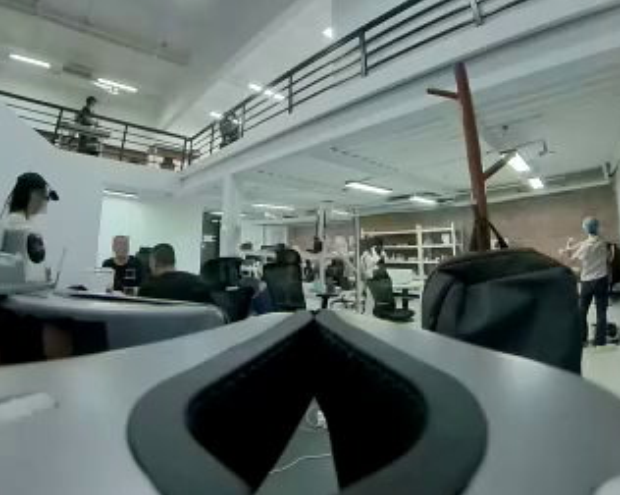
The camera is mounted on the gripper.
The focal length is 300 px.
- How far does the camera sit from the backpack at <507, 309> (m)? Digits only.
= 0.48
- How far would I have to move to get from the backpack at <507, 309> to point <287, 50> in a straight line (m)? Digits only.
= 5.10
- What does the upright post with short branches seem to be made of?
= Reddish-brown wood
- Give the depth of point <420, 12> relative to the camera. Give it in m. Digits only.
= 2.22
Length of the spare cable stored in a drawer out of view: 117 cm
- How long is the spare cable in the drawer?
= 117 cm
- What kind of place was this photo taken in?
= It looks like an open-plan office or workshop with a high ceiling.
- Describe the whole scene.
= This is a bright, open room with an upper walkway, ceiling lights, desks and office chairs. Several people are around the room, some seated and some standing. Dark gripper fingers fill the bottom of the view, above a pale tabletop.
